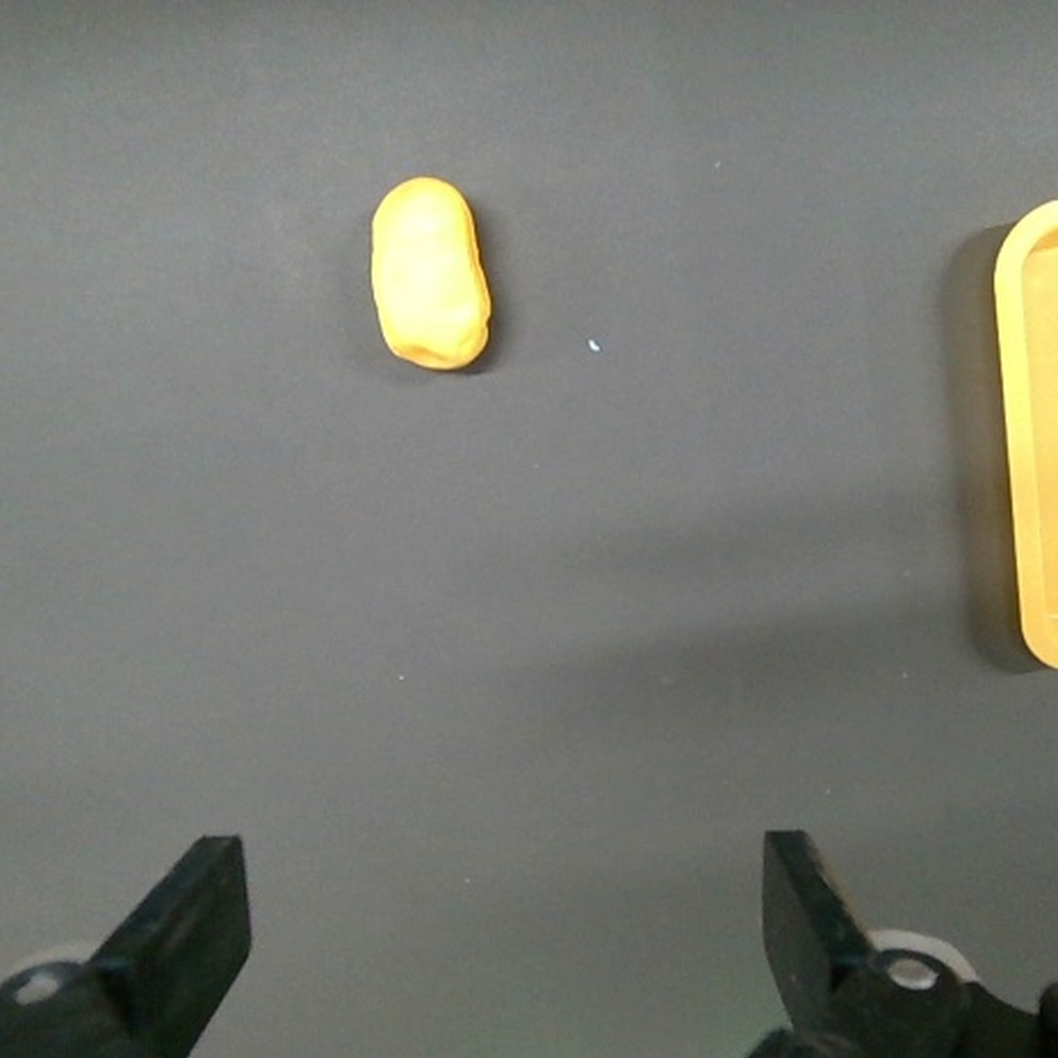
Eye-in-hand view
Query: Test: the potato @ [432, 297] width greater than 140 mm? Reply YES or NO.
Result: NO
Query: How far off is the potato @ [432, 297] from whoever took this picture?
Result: 437 mm
